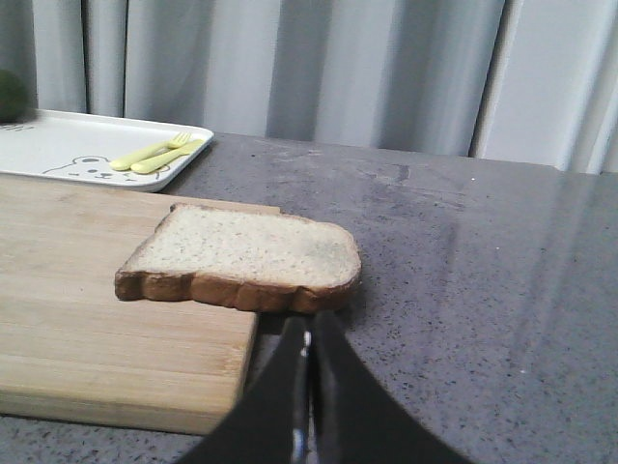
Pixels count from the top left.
Suppose you drive the end effector forward by 0.38 m. Would you still come up short of the bread slice at 245,261?
(a) Yes
(b) No
(b)
Work out how far left or right the bread slice at 245,261 is from the claw.
(a) right 0.04 m
(b) left 0.04 m
(b)
